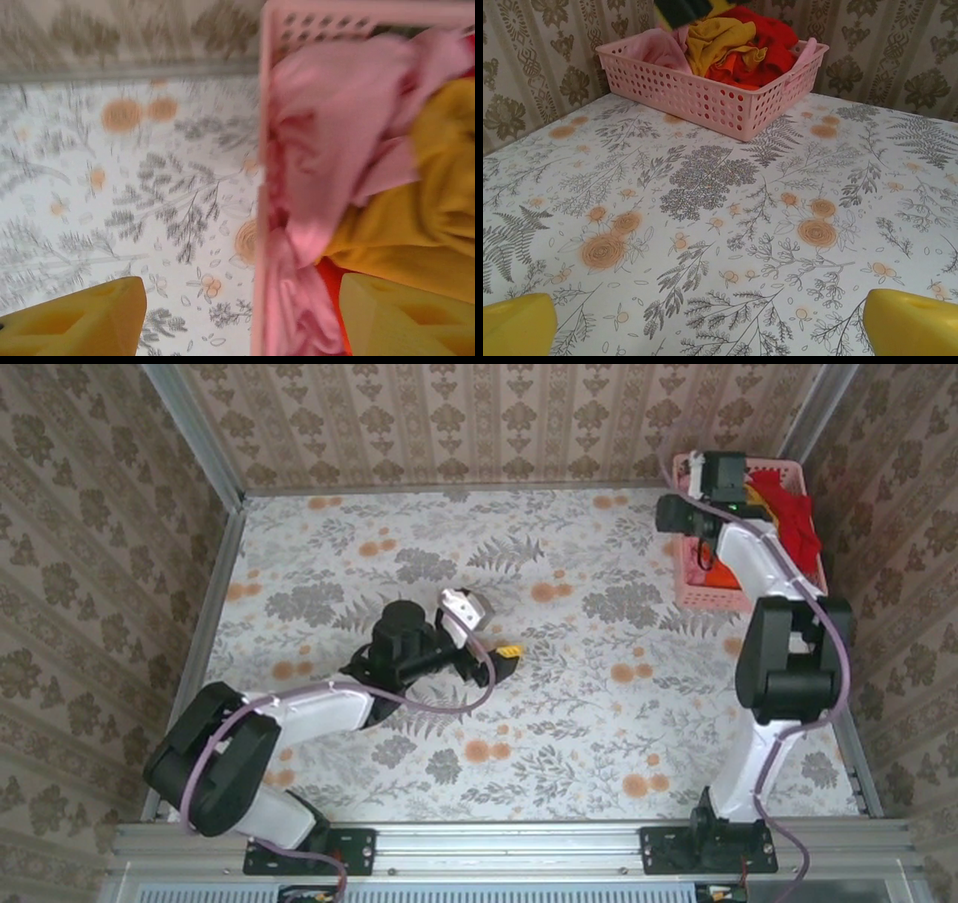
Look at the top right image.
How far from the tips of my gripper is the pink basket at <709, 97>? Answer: about 40.1 cm
